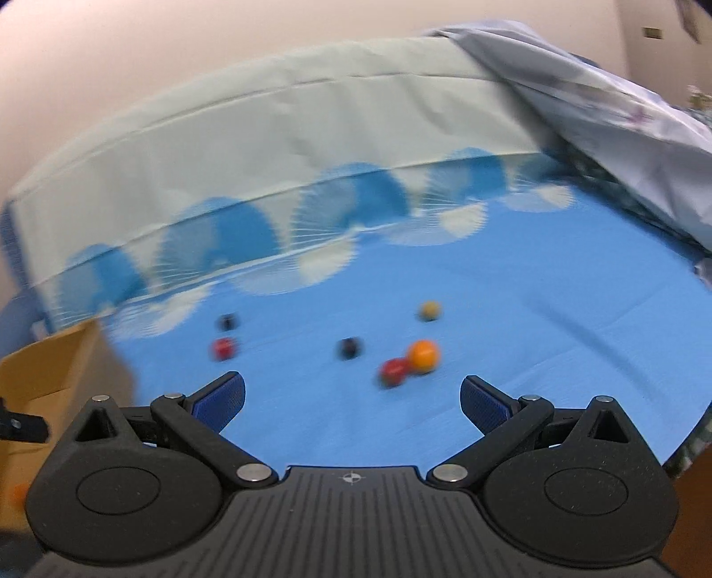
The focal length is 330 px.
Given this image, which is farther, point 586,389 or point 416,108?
point 416,108

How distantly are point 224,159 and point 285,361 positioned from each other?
42.3cm

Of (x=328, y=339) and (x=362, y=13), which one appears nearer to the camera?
(x=328, y=339)

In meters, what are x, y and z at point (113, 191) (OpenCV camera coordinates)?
(-0.492, -0.218, 0.528)

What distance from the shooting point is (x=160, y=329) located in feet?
1.755

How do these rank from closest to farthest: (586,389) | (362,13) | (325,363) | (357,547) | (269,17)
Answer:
(357,547)
(586,389)
(325,363)
(269,17)
(362,13)

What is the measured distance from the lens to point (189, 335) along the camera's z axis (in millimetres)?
507

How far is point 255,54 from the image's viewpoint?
0.621 meters

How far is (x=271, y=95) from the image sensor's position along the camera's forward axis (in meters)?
0.566

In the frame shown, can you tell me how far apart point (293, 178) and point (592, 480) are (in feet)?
2.205

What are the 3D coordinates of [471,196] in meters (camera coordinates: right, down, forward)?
(0.285, -0.246, 0.749)

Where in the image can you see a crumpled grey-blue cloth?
(623, 133)

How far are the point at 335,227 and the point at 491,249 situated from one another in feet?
1.043

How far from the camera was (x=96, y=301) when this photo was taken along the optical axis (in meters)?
0.576

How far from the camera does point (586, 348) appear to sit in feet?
1.088

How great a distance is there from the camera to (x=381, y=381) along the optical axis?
1.217 feet

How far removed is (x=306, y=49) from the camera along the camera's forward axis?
559mm

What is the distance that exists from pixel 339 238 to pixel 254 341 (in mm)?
308
